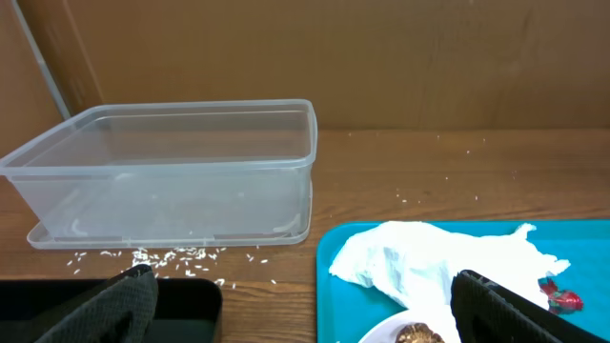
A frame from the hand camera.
(1) From what you can see on screen, is the white napkin near [405, 257] up or down from the white shallow bowl near [435, 317]?
Solution: up
(2) Tell me: right or left, which way does the white napkin near [405, 257] have to move to be centred across the width of the photo?
Solution: left
(3) The gripper won't move. Which way, right or left in this image, does the white shallow bowl near [435, 317] have to travel to get in line with it?
Solution: left
